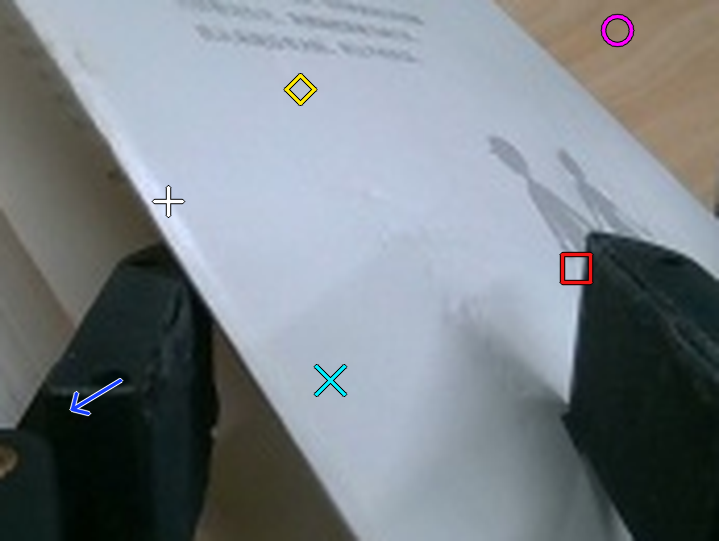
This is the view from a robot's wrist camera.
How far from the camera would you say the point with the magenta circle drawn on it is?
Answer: 33.9 centimeters
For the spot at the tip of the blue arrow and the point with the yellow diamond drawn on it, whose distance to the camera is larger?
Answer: The point with the yellow diamond drawn on it
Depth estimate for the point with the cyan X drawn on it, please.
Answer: 8.6 centimeters
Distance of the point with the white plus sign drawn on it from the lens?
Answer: 8.5 centimeters
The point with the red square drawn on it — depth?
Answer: 14.9 centimeters
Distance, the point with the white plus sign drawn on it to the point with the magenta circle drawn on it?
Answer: 29.0 centimeters
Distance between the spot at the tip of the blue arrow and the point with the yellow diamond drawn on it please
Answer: 6.6 centimeters
